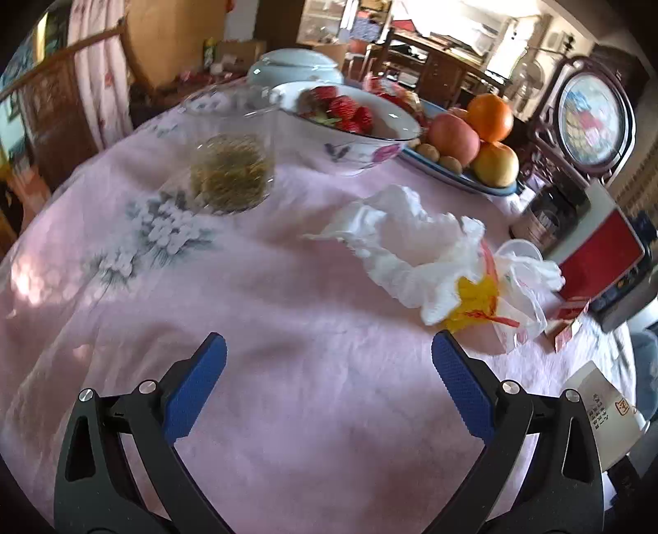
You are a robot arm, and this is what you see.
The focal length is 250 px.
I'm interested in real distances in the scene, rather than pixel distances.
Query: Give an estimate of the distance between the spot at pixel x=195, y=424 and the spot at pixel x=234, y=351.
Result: Roughly 4.8 centimeters.
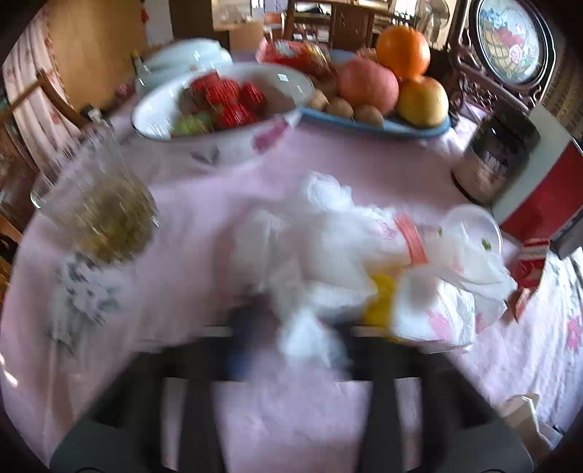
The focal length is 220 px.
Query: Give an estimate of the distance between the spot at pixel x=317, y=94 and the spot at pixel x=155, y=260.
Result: Roughly 22.2 centimeters.
